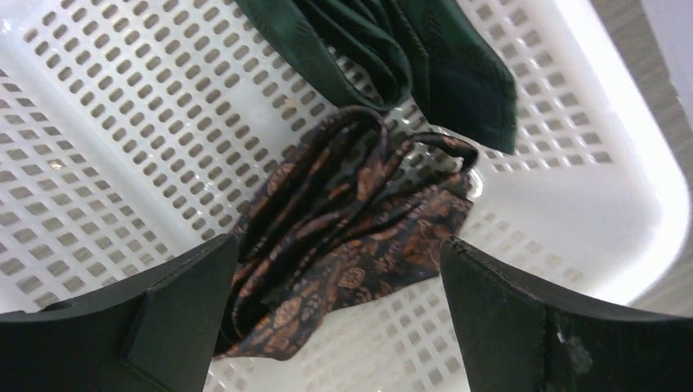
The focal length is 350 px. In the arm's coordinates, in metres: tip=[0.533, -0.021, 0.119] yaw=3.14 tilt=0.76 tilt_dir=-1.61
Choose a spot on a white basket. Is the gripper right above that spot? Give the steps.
White basket: at (157, 106)
Spot straight below the gripper: (333, 218)
Gap right in the image ≈ -0.113 m
Gap up in the image ≈ 0.071 m
Image right, in the arm's axes = (cos(yaw), sin(yaw)) = (cos(3.14), sin(3.14)) = (-1.000, 0.002)
Image up, in the arm's axes = (-sin(yaw), cos(yaw)) = (-0.002, -1.000)
Move = gap right × image right + gap up × image up = -0.113 × (-1.000, 0.002) + 0.071 × (-0.002, -1.000) = (0.113, -0.071) m
Goal = tip + move = (0.533, -0.021) + (0.113, -0.071) = (0.646, -0.092) m
Distance to move = √(0.113² + (-0.071)²) = 0.133 m
Lined up (within 0.02 m)? 0.133 ≥ 0.02, so no
